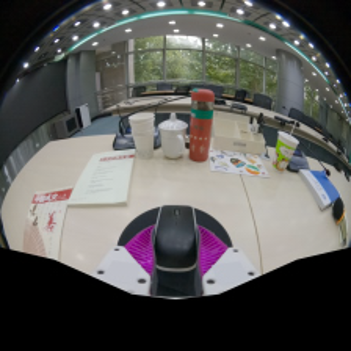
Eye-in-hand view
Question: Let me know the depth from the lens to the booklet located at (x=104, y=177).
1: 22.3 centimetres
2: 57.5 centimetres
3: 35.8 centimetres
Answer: 3: 35.8 centimetres

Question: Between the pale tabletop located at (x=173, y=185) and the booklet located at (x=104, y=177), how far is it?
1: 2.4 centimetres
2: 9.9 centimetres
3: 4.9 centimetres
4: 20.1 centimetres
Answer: 4: 20.1 centimetres

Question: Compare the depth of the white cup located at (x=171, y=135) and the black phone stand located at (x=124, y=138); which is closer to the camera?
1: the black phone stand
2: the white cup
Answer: 2: the white cup

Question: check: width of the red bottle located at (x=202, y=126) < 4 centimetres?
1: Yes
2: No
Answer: 2: No

